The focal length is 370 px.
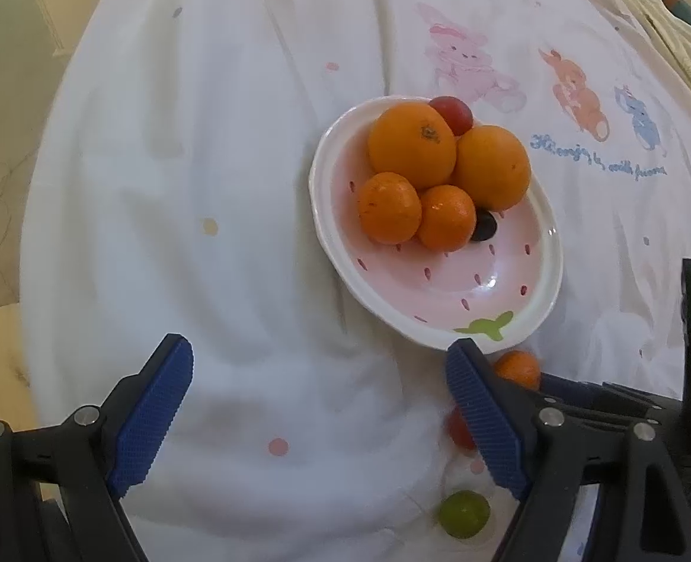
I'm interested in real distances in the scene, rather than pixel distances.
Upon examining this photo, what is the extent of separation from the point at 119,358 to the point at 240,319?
69 millimetres

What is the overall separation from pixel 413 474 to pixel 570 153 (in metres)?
0.325

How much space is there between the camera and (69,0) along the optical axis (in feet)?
1.425

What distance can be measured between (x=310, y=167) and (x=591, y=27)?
64.2 cm

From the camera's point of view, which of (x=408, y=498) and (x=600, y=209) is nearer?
(x=408, y=498)

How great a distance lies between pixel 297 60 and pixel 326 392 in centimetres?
24.3

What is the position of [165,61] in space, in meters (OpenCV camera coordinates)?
(-0.125, -0.151, 0.198)

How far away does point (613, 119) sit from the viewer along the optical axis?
35.2cm

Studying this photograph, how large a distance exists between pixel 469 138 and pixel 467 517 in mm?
243

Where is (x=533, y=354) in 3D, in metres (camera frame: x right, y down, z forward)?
(0.136, 0.056, 0.238)

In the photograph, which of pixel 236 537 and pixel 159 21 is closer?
pixel 236 537

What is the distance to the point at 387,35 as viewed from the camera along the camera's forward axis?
0.942 feet

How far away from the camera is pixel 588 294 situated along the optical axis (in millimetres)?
263

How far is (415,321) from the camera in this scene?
206 mm

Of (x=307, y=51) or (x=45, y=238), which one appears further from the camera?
(x=307, y=51)

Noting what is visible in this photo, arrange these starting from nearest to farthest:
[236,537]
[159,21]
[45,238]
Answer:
[236,537]
[45,238]
[159,21]

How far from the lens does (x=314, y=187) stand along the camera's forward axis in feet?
0.683

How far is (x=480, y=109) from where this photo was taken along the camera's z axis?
0.965ft

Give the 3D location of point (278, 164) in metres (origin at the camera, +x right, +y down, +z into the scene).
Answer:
(-0.042, -0.073, 0.219)

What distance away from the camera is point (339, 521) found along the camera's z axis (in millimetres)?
169

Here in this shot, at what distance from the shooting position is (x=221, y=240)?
193 mm

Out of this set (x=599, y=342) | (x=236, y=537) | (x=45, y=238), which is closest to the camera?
(x=236, y=537)

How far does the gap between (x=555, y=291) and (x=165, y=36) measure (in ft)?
1.124
